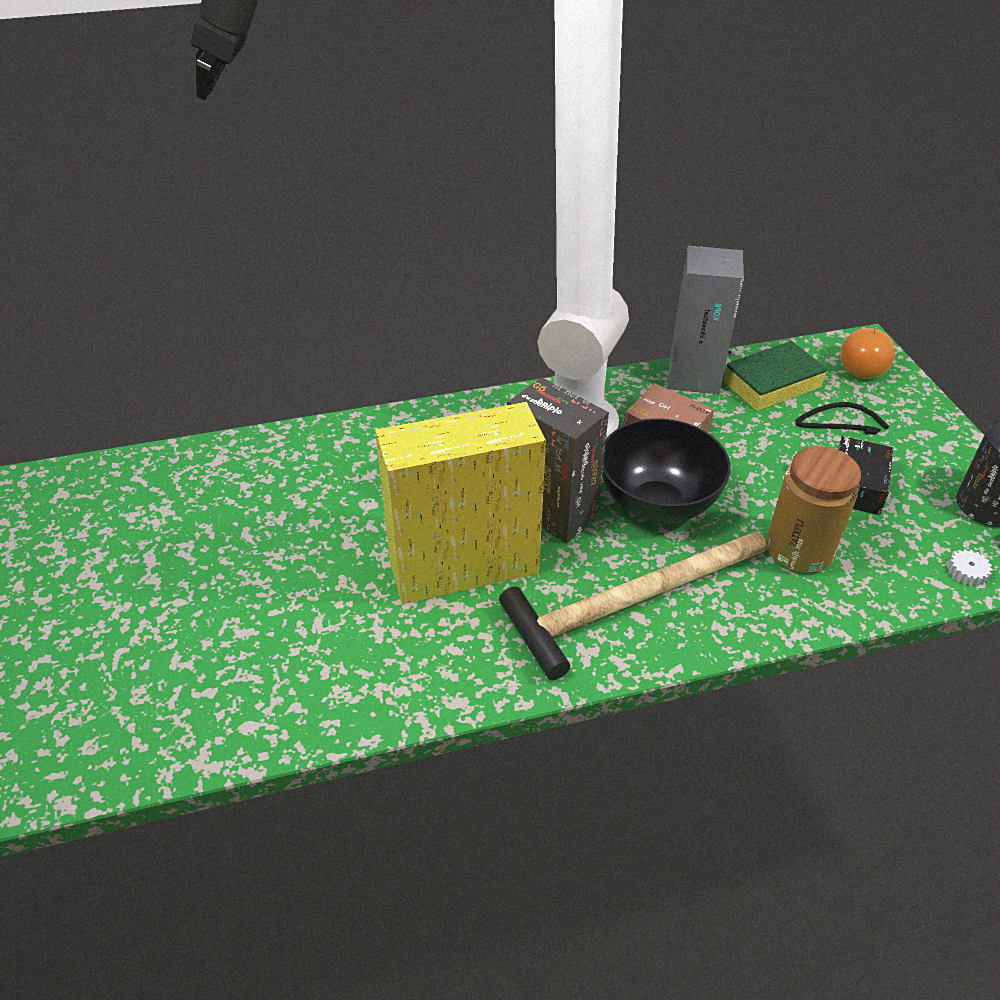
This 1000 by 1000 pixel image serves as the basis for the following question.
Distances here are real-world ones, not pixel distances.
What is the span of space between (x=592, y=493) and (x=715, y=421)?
0.869 feet

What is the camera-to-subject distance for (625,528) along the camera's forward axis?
1.133m

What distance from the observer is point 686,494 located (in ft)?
3.827

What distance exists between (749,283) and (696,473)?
200.4 centimetres

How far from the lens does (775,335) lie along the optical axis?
2797 mm

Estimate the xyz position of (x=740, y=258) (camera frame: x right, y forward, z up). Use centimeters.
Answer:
(30.4, 121.6, 30.5)

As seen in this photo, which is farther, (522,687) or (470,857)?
(470,857)

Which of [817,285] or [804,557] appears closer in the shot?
[804,557]

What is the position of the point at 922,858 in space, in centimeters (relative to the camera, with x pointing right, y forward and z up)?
(73.8, 168.3, -62.6)

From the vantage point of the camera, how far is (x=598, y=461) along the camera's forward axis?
3.521 ft

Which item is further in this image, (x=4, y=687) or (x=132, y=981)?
(x=132, y=981)

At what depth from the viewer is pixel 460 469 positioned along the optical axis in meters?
0.935

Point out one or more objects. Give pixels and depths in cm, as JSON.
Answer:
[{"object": "sponge", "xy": [774, 375], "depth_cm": 129.1}, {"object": "gear", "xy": [969, 568], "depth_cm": 107.3}]

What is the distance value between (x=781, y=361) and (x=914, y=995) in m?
1.031

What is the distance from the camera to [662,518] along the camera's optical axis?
108.8 cm

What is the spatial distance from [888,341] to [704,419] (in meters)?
0.300

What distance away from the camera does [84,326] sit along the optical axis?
9.220 ft

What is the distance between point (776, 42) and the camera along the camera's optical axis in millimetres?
4454
